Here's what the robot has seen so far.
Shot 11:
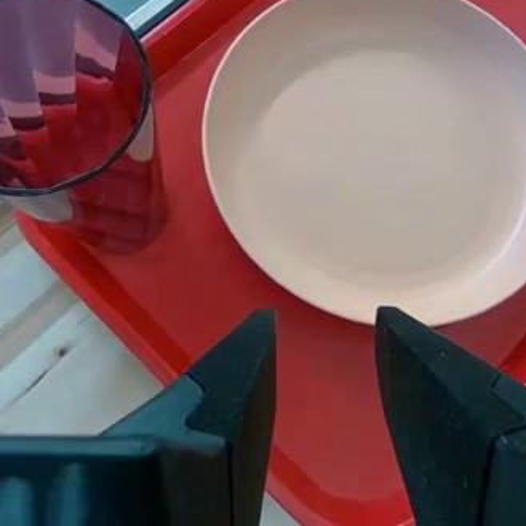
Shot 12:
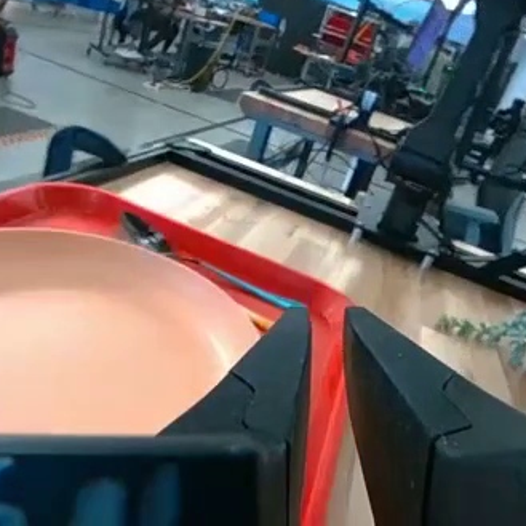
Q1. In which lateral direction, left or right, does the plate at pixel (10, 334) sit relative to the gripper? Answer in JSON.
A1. {"value": "left"}

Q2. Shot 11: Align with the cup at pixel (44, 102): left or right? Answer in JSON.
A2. {"value": "left"}

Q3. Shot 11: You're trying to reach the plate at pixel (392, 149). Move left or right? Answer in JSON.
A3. {"value": "right"}

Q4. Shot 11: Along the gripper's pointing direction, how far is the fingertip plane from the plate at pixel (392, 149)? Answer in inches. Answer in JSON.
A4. {"value_in": 11.0}

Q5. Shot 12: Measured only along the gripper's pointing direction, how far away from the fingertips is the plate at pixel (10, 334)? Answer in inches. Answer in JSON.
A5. {"value_in": 7.8}

